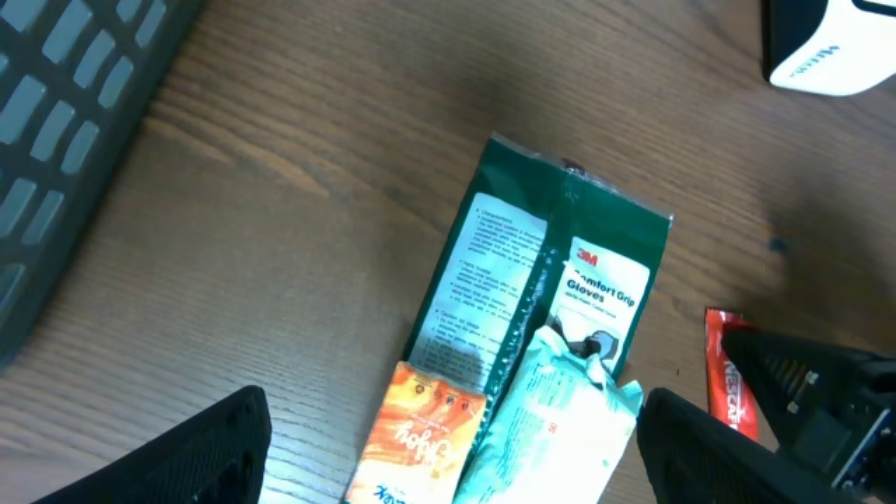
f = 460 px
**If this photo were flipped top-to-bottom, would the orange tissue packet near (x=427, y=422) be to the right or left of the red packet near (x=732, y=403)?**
left

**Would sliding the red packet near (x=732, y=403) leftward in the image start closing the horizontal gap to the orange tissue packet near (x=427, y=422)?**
yes

